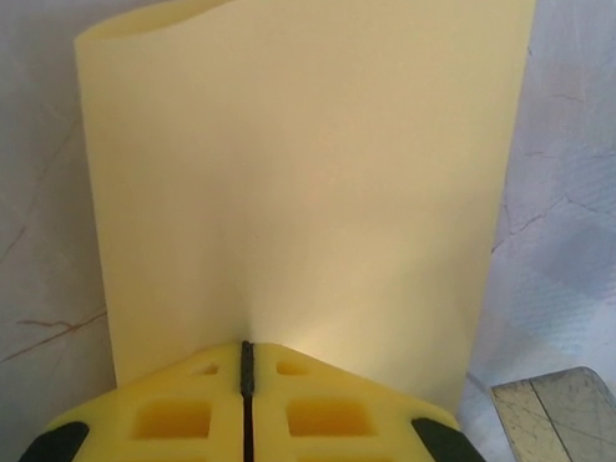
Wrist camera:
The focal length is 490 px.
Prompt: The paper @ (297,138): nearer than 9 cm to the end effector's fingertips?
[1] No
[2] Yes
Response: 2

